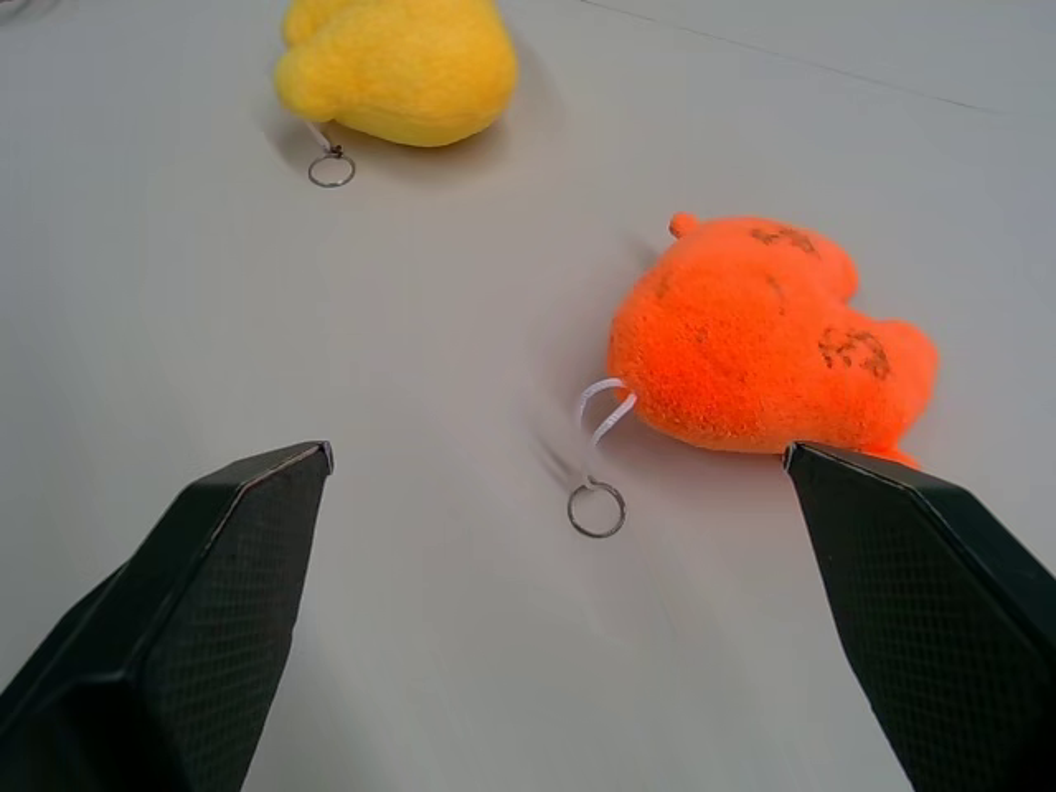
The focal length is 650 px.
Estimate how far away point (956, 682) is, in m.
0.063
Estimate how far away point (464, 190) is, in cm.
27.0
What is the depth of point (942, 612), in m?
0.065
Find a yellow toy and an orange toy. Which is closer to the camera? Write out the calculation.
Yellow toy: pixel (396, 66), depth ≈ 23.7 cm
Orange toy: pixel (753, 340), depth ≈ 17.3 cm
Compare the depths: 17.3 < 23.7
Answer: orange toy
